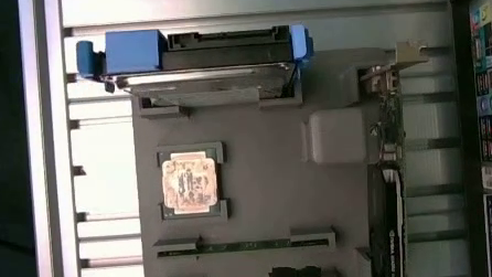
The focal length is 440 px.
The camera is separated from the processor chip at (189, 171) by 349 mm.
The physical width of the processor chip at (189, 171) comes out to 43 mm.
